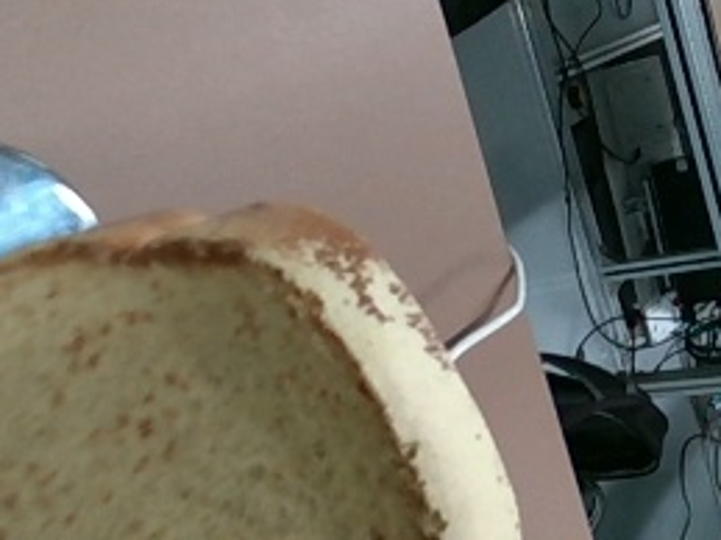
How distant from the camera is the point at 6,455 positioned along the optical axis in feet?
0.657

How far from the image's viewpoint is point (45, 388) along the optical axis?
0.634 feet

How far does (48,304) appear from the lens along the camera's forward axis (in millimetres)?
189

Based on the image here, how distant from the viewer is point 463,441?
0.521 feet

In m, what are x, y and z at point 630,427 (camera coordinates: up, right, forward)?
(-0.241, 0.413, 1.611)

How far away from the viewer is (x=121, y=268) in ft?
0.590

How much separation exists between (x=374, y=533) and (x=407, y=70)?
65.5 centimetres

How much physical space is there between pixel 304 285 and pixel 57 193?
0.194 metres

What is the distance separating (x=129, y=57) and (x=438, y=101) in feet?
0.926

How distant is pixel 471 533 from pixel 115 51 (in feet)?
1.593

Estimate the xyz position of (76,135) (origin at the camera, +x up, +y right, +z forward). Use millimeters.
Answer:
(68, -141, 567)

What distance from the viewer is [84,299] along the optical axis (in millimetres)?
185

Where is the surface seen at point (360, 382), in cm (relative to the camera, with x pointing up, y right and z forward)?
(-1.6, 0.0, 15.7)

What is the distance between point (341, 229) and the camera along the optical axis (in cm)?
17.0

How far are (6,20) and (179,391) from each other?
0.415m

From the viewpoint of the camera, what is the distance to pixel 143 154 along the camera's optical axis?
0.599m

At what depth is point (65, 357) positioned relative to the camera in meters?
0.190
